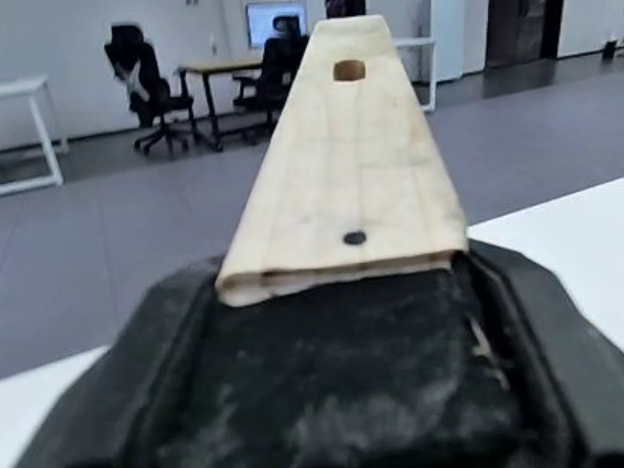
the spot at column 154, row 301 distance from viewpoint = 7 centimeters
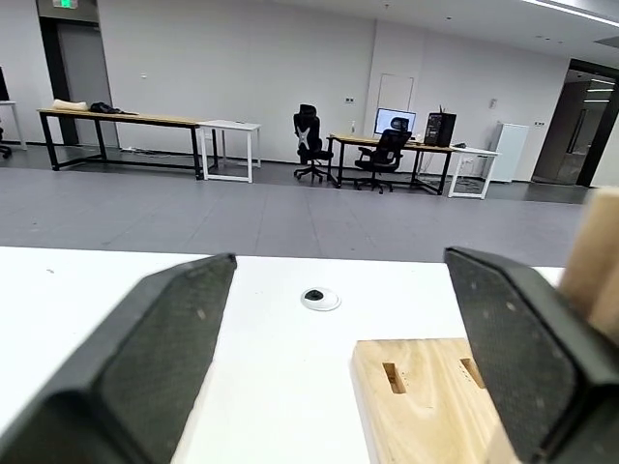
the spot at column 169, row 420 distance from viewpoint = 6 centimeters
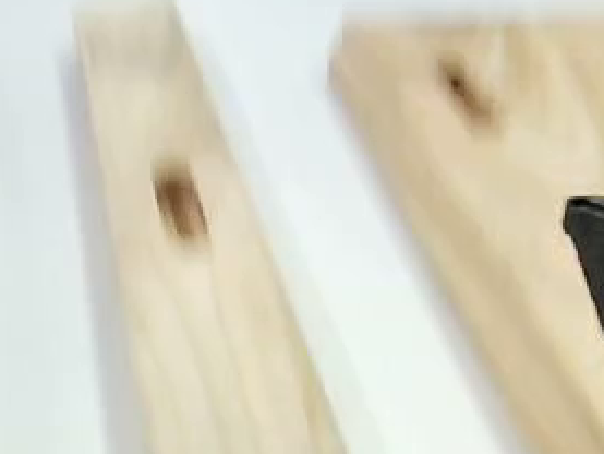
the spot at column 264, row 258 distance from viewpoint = 19 centimeters
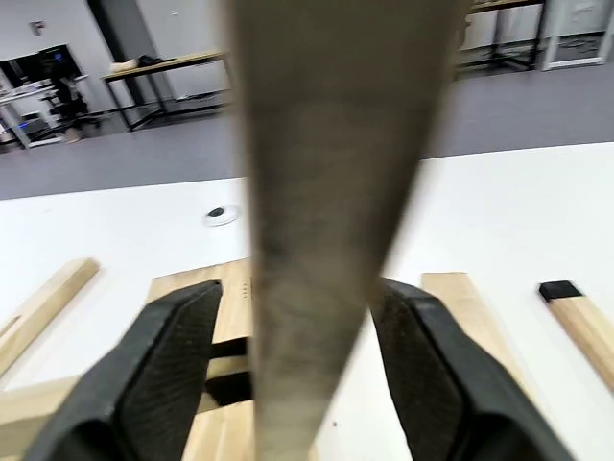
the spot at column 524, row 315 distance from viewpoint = 22 centimeters
